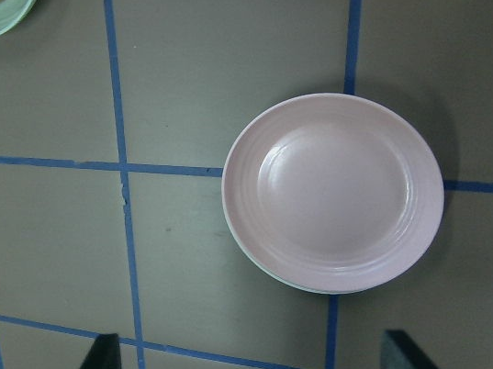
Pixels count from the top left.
Q1. Could a parallel gripper set to 300 millimetres close around the pale pink plate? (Y/N)
A1. Y

